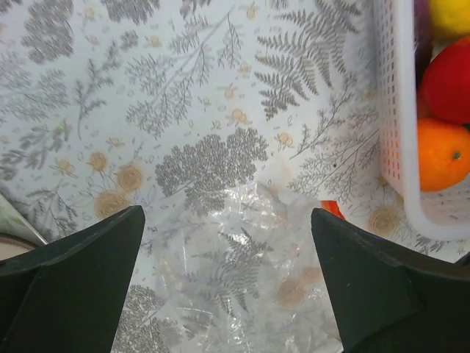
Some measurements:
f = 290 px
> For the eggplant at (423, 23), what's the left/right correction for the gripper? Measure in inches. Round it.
For the eggplant at (423, 23): 8 inches to the right.
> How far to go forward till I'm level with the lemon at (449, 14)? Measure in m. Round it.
That'd be 0.22 meters.
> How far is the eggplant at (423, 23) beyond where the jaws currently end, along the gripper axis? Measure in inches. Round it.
9 inches along the approach axis.
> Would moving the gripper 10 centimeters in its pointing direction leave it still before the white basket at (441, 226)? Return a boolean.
false
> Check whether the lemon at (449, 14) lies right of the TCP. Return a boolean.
true
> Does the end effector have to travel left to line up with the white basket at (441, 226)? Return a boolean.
false
